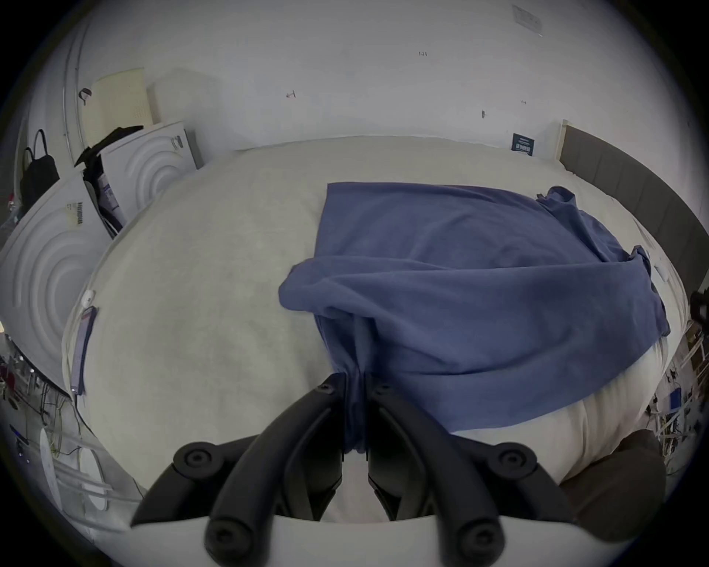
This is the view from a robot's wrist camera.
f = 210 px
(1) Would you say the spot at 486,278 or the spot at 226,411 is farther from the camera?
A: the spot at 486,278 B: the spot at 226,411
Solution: A: the spot at 486,278
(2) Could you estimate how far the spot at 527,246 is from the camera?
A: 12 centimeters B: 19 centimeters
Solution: B: 19 centimeters
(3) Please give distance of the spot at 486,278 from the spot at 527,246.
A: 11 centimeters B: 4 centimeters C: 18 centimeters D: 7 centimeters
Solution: A: 11 centimeters
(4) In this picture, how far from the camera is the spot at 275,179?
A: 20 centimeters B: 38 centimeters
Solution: B: 38 centimeters
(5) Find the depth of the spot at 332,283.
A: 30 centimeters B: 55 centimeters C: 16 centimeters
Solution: C: 16 centimeters
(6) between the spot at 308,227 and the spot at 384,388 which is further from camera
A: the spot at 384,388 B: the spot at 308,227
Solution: B: the spot at 308,227
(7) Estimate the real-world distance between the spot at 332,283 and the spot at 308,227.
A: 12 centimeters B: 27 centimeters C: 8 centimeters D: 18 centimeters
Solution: A: 12 centimeters
